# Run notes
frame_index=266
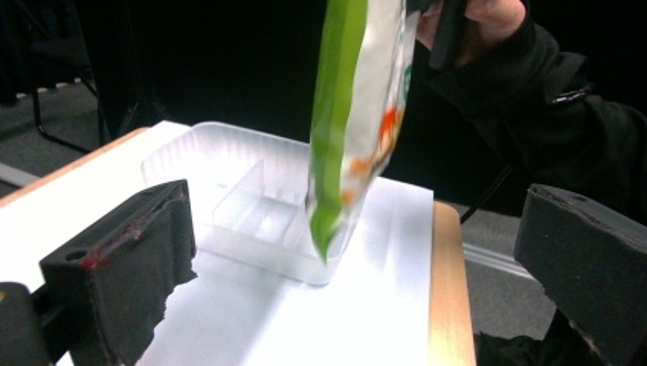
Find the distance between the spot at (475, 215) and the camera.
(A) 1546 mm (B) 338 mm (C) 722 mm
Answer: (A) 1546 mm
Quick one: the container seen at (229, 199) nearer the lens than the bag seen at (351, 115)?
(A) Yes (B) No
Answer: (B) No
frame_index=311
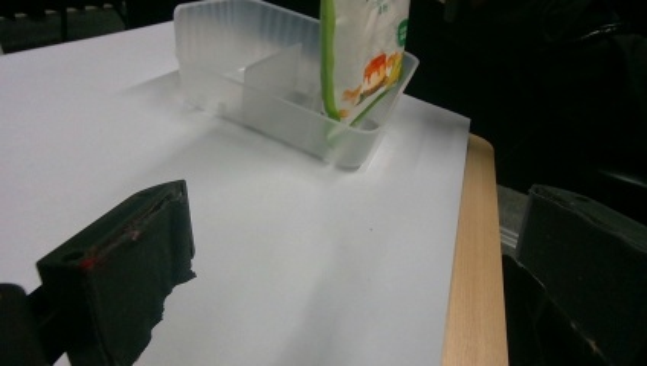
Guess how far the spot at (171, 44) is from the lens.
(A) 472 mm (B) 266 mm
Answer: (A) 472 mm
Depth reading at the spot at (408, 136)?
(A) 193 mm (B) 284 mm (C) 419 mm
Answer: (C) 419 mm
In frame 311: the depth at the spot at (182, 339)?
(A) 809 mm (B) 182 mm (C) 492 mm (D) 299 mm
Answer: (B) 182 mm
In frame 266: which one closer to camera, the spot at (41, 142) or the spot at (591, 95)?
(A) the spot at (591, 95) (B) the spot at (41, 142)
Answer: (A) the spot at (591, 95)
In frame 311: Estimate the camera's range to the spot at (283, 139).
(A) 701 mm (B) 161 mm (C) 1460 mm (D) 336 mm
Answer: (D) 336 mm
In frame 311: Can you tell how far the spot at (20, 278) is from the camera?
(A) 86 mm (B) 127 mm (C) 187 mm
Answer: (C) 187 mm
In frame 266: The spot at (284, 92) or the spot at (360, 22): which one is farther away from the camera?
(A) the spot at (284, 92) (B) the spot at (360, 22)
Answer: (A) the spot at (284, 92)
